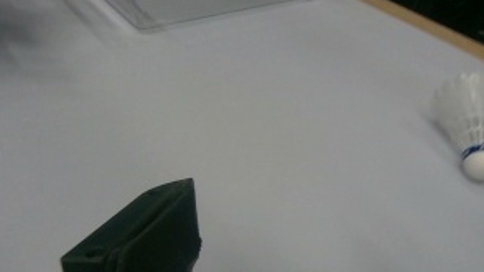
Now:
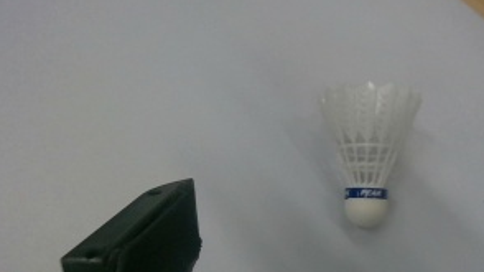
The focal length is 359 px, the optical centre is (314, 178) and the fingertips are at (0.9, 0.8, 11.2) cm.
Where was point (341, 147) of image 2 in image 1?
[457, 121]
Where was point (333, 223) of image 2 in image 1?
[454, 180]
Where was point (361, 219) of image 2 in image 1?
[479, 172]
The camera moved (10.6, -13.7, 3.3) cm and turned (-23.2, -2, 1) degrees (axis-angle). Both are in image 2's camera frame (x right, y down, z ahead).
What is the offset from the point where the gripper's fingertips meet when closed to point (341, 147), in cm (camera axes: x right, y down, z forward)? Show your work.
Match in image 1: (457, 121)
Lens distortion: small
Corrected for the turn = (457, 121) rotated by (23.2, 2, -1) degrees = (495, -54)
Parallax in y = -54 - 147 = -201 px
Pixels from centre = -54 - 178 = -232 px
Depth = (focal length × move down - pixels from centre × move ahead) / parallax = (359 × (-13.7) - (-232) × 3.3) / (-201) = (-4918.3 - (-765.6)) / (-201) = -4152.7 / (-201) = 20.7 cm
Right of the camera = (x - centre x) × depth / focal length = (341 - 314) × 20.7 / 359 = 1.6 cm
Down from the camera = (y - centre y) × depth / focal length = (147 - 178) × 20.7 / 359 = -1.8 cm
Offset = (right, down, depth) - fingertips = (1.6, -1.8, 20.7) - (0.9, 0.8, 11.2) = (0.7, -2.6, 9.5) cm
Would the fingertips close on that exact spot? no
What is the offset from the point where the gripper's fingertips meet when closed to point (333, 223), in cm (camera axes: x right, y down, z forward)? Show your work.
Match in image 1: (454, 180)
Lens distortion: small
Corrected for the turn = (454, 180) rotated by (23.2, 2, -1) degrees = (481, 22)
Parallax in y = 22 - 223 = -201 px
Pixels from centre = 22 - 178 = -156 px
Depth = (focal length × move down - pixels from centre × move ahead) / parallax = (359 × (-13.7) - (-156) × 3.3) / (-201) = (-4918.3 - (-514.8)) / (-201) = -4403.5 / (-201) = 21.9 cm
Right of the camera = (x - centre x) × depth / focal length = (333 - 314) × 21.9 / 359 = 1.2 cm
Down from the camera = (y - centre y) × depth / focal length = (223 - 178) × 21.9 / 359 = 2.7 cm
Offset = (right, down, depth) - fingertips = (1.2, 2.7, 21.9) - (0.9, 0.8, 11.2) = (0.3, 1.9, 10.7) cm
Would the fingertips close on that exact spot? no
